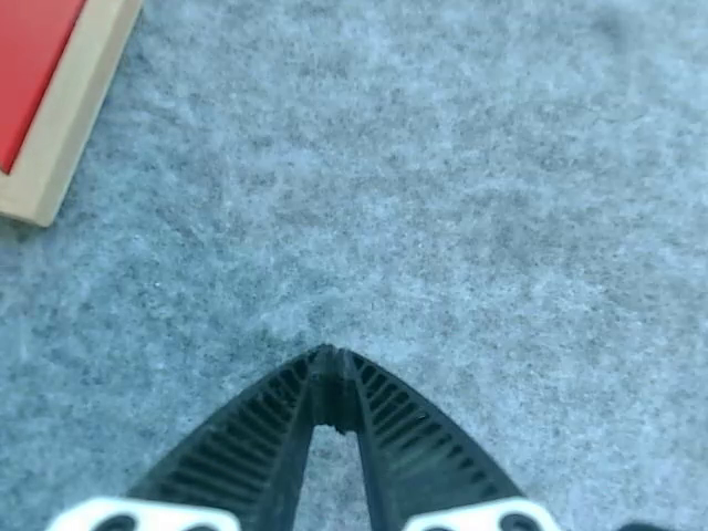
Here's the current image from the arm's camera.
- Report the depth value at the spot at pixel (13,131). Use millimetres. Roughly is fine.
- 133 millimetres.
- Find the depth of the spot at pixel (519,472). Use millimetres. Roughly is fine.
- 132 millimetres.
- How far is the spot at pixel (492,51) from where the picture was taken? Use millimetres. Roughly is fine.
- 151 millimetres.
